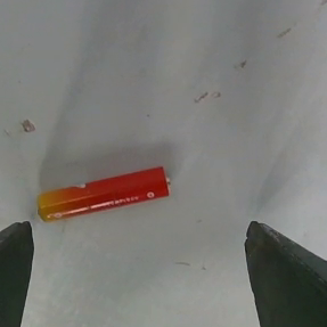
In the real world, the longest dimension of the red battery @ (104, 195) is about 43 millimetres.
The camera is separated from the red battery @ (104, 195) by 144 millimetres.
